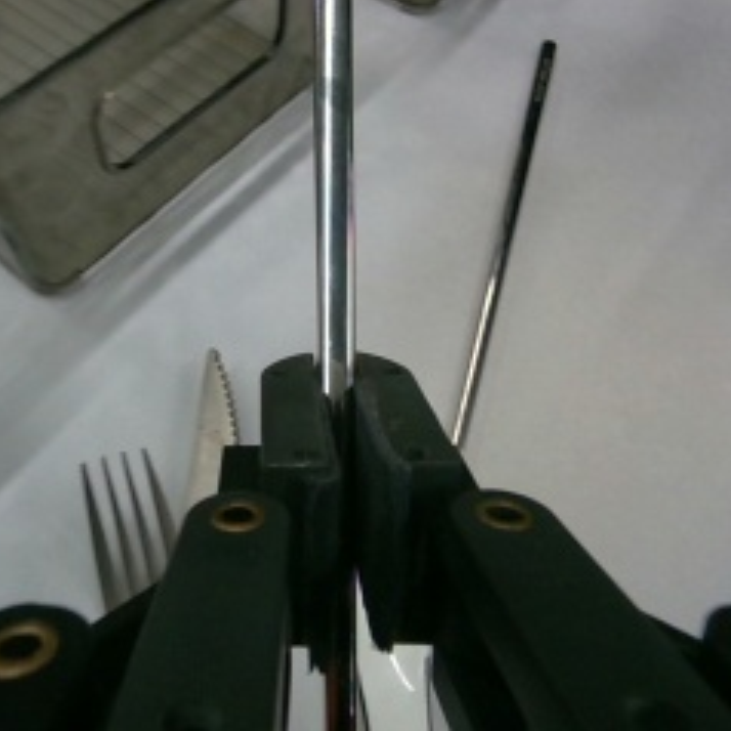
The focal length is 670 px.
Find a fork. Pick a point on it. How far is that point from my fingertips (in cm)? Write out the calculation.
Where the fingertips would meet: pixel (333, 407), depth ≈ 11.4 cm
Fork: pixel (133, 554), depth ≈ 18.3 cm
Forward = object depth - fingertip depth = 18.3 - 11.4 = 6.9 cm
Right of the fingertips ≈ -4.9 cm
Down from the fingertips ≈ 4.5 cm
Distance = √(forward² + right² + down²) = √(6.9² + (-4.9)² + 4.5²) = 9.6 cm
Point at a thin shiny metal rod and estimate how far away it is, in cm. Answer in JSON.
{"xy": [551, 47], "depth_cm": 28.4}
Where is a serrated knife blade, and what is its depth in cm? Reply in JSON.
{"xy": [210, 428], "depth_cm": 18.8}
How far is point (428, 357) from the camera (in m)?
0.215
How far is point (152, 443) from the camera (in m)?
0.199
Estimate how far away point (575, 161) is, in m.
0.258
